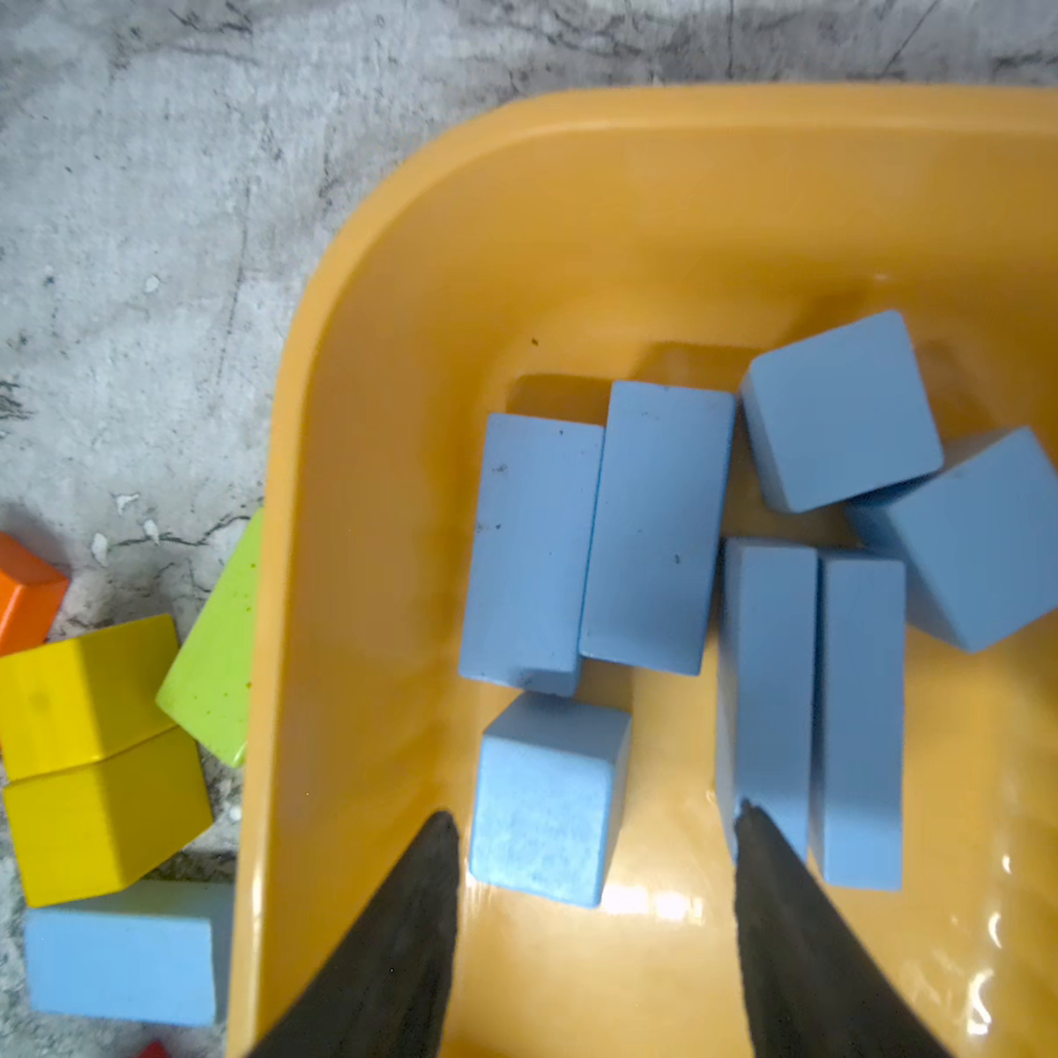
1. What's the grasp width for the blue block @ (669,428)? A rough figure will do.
Close to 28 mm.
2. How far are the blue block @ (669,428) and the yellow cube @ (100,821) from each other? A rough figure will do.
Close to 167 mm.
